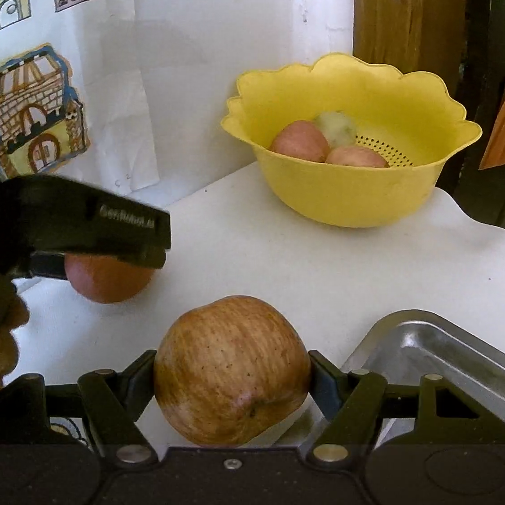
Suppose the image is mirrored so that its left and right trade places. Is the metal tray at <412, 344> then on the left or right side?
Left.
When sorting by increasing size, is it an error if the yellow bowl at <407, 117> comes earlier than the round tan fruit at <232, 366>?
Yes.
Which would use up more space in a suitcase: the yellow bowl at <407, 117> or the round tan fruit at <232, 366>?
The yellow bowl.
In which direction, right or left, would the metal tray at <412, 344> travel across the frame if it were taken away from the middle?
Right.
